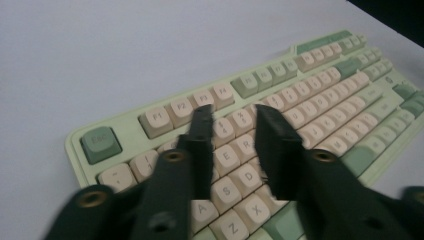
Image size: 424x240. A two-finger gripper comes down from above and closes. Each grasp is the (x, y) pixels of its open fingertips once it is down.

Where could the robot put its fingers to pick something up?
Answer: [[67, 162], [130, 131]]

